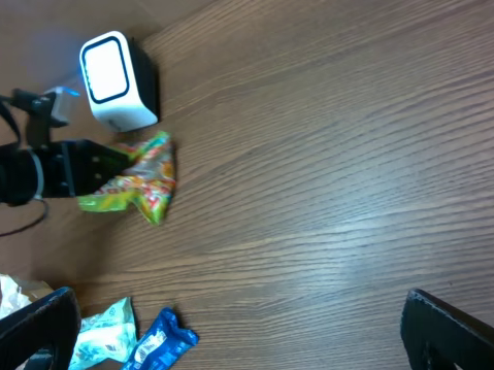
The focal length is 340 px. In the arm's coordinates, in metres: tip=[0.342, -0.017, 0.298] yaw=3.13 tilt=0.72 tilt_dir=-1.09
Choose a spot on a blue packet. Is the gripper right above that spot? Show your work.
Blue packet: at (166, 341)
Spot straight below the gripper: (344, 264)
Offset right in the picture ≈ -0.215 m
Offset up in the picture ≈ -0.098 m
Picture right, in the arm's axes = (cos(yaw), sin(yaw)) = (cos(3.13), sin(3.13)) = (-1.000, 0.012)
Picture up, in the arm's axes = (-sin(yaw), cos(yaw)) = (-0.012, -1.000)
Move = offset right × picture right + offset up × picture up = -0.215 × (-1.000, 0.012) + (-0.098) × (-0.012, -1.000) = (0.216, 0.095) m
New position = tip + move = (0.342, -0.017) + (0.216, 0.095) = (0.558, 0.078) m
Distance to move = √(0.216² + 0.095²) = 0.236 m
Lined up (within 0.02 m)? 0.236 ≥ 0.02, so no
